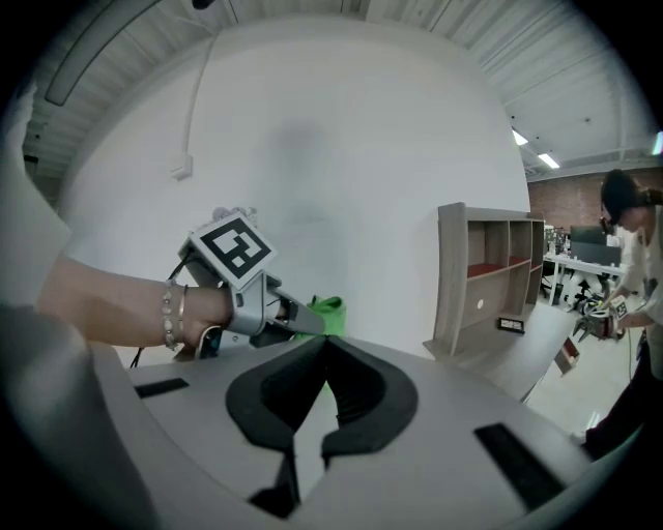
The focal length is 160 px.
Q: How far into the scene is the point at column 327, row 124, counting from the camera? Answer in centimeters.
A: Close to 47.3 cm.
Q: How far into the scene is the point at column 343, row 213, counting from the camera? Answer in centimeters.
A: Close to 52.6 cm.
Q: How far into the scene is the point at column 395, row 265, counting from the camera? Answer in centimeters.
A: Close to 56.2 cm.
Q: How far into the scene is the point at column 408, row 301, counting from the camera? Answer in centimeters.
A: Close to 58.7 cm.
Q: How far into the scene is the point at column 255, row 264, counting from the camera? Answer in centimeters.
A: Close to 14.0 cm.
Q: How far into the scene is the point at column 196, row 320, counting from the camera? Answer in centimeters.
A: Close to 11.2 cm.
